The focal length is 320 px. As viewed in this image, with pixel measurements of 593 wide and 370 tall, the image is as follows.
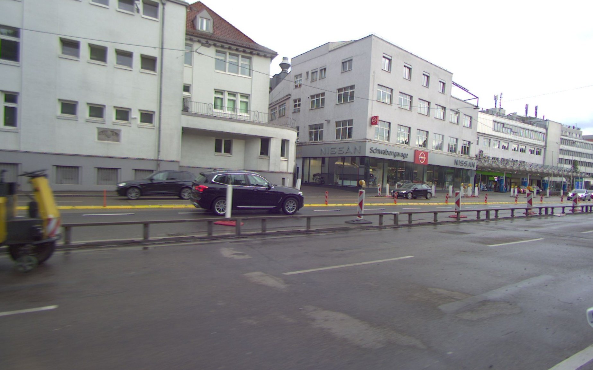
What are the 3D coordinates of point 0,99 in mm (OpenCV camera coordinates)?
(-17875, -4971, 19059)

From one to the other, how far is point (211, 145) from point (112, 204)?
14.9m

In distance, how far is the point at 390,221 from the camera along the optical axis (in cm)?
1156

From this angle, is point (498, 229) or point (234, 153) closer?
point (498, 229)

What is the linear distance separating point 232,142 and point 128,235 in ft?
67.8

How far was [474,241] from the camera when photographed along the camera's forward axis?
8502 millimetres

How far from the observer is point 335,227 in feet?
33.2

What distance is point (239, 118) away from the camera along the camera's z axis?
2650 centimetres

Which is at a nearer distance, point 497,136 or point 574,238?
point 574,238

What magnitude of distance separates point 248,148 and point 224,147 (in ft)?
14.9

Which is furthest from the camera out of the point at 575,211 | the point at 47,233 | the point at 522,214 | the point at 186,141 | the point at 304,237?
the point at 186,141

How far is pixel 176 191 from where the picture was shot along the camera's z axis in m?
11.1

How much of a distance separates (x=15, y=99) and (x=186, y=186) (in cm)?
1639

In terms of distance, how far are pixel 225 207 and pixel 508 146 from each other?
290ft

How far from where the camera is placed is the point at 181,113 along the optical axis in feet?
78.8

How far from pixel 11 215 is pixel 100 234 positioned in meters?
2.93

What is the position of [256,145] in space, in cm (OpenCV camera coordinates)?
(-352, -339, 2809)

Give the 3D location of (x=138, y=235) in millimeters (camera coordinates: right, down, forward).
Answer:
(-3933, 1219, 7860)

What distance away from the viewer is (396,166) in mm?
39145

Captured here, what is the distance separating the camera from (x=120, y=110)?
2235 cm

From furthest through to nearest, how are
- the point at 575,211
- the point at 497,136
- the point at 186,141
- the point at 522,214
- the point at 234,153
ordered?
the point at 497,136 > the point at 234,153 > the point at 186,141 > the point at 575,211 > the point at 522,214

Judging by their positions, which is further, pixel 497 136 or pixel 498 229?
pixel 497 136

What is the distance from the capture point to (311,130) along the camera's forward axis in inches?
1776
